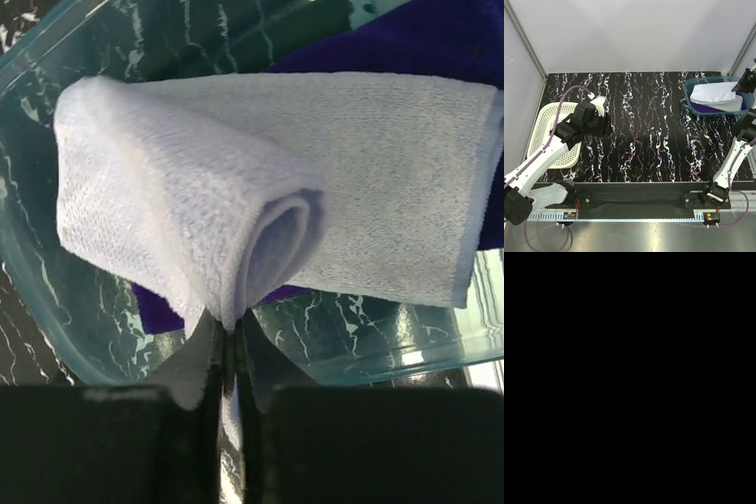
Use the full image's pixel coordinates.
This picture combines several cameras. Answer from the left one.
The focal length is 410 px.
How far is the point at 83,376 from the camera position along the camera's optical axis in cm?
31.0

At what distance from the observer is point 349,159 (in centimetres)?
21.5

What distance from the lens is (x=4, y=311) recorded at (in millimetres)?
442

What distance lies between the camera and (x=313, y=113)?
0.217 metres

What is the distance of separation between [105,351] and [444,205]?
13.24 inches

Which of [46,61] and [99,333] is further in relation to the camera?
[99,333]

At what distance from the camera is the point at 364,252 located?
0.234 metres

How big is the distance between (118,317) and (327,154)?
26.1cm

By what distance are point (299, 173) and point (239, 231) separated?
28 mm

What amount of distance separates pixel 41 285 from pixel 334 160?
0.764ft

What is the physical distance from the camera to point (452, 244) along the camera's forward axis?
21.6 cm

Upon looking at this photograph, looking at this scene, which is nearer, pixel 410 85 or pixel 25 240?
pixel 410 85

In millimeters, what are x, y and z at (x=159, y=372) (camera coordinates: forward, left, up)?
(84, 19, -25)

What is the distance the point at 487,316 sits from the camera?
27.1cm

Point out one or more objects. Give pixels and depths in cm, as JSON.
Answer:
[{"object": "purple towel", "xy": [462, 54], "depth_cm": 19.7}, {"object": "loosely folded pale towel", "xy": [357, 179], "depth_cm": 21.7}]

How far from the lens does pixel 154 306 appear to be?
12.70 inches

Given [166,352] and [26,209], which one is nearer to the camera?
[26,209]

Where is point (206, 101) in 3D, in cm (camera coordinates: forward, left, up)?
(23.3, 2.6, 8.5)
